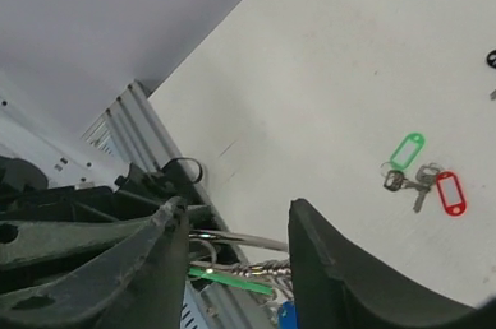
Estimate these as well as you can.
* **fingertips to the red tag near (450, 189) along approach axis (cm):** 21
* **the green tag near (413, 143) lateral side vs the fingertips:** right
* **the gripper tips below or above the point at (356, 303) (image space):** above
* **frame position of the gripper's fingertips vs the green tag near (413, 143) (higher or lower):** lower
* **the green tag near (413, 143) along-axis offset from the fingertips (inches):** 11
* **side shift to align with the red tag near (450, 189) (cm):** right: 21
